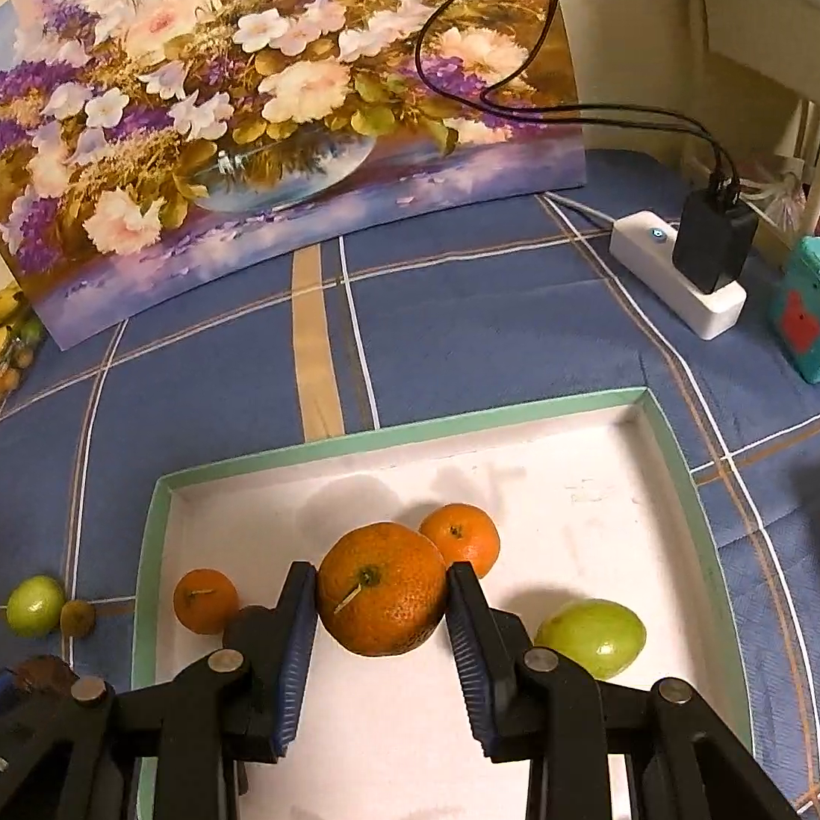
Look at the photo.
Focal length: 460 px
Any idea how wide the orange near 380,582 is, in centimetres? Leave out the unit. 3.2
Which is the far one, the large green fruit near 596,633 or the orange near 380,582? large green fruit
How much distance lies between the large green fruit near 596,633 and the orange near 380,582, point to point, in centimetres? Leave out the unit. 11.1
